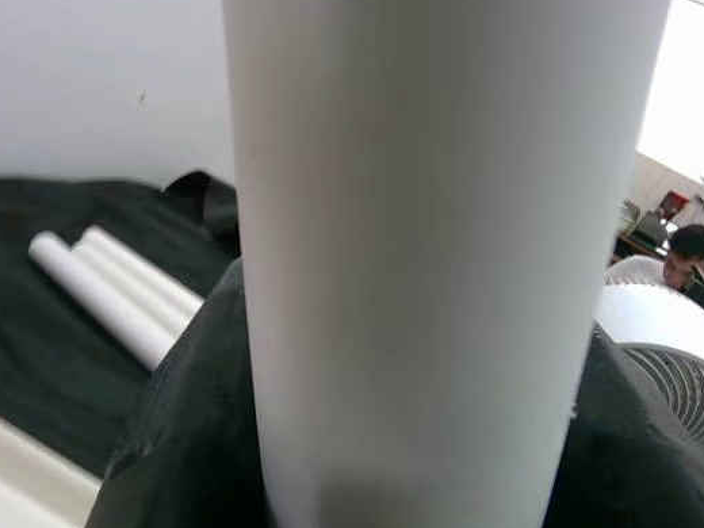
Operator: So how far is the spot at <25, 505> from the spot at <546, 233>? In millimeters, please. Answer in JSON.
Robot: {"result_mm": 294}
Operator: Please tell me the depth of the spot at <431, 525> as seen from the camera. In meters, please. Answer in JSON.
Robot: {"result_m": 0.059}
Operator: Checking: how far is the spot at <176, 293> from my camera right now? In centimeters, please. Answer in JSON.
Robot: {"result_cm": 47.2}
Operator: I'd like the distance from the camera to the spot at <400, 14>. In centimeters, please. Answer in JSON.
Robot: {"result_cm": 5.0}
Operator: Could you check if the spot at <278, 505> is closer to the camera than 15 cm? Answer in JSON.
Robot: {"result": true}
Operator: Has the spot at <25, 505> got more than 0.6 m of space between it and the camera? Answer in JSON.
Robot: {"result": false}
